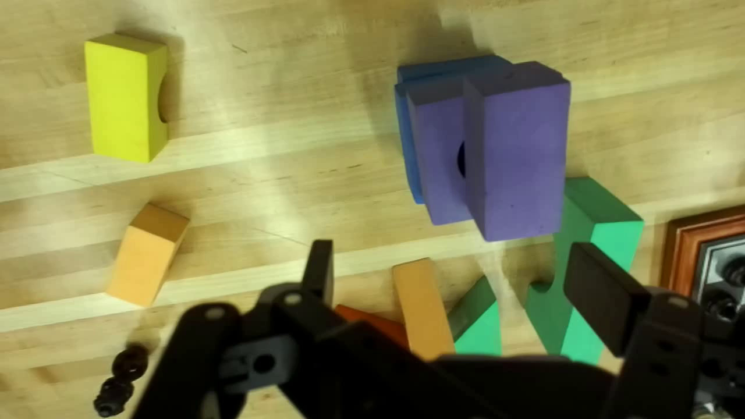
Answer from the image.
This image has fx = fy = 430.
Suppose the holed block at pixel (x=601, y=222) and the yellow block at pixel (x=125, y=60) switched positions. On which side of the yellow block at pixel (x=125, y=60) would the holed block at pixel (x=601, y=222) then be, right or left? Left.
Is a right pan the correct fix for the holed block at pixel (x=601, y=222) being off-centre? Yes.
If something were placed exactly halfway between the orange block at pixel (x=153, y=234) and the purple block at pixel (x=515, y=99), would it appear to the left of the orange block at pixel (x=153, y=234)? No.
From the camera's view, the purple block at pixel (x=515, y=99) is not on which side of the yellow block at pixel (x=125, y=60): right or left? Left.
